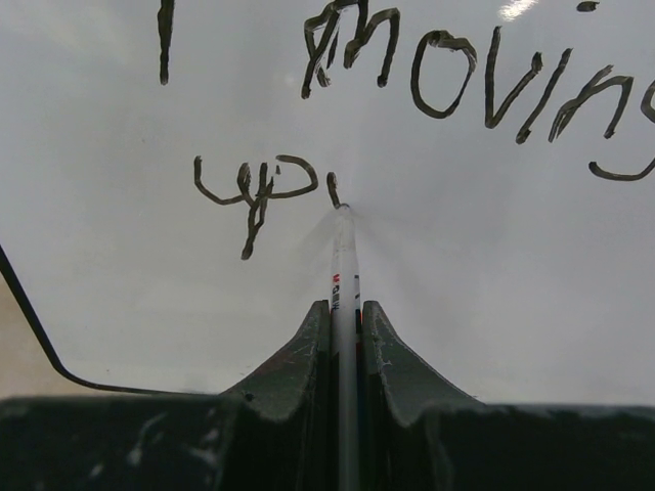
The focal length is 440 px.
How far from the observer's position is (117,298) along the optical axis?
0.767ft

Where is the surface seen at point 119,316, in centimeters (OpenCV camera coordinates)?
(-11.1, 3.8, 24.4)

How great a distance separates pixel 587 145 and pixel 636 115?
0.70 inches

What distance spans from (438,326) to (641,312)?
0.341ft

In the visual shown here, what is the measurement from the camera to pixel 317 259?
0.205 metres

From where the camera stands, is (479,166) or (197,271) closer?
(479,166)

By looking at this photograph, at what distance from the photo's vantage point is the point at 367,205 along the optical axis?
0.182 metres

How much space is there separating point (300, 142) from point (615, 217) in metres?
0.134

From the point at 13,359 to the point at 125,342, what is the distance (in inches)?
4.64

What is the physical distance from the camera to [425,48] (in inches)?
5.46

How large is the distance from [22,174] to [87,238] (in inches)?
1.42

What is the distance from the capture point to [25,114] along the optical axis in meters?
0.167

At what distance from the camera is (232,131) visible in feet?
0.541

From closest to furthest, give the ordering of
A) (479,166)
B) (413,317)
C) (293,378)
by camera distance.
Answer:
(293,378) → (479,166) → (413,317)

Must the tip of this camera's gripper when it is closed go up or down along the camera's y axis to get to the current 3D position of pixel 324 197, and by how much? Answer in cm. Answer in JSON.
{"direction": "up", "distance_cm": 4.1}

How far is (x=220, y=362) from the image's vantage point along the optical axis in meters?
0.271

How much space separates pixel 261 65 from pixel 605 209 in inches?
5.72

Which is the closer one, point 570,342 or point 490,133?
point 490,133

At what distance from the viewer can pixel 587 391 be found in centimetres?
26.7

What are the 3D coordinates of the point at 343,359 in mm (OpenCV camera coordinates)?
(4, 24, 94)

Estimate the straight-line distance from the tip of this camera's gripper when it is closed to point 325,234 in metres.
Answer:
0.054

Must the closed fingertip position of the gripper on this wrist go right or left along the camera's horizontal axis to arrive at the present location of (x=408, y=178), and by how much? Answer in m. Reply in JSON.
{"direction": "right", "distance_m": 0.024}

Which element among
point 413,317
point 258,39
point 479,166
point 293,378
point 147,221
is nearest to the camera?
point 293,378

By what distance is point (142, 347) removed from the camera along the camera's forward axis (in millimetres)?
263

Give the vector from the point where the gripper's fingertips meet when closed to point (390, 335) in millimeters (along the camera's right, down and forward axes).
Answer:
(7, 0, -44)

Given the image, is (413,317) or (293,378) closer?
(293,378)

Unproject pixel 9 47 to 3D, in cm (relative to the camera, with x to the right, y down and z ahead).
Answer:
(-10.3, -6.4, 15.2)
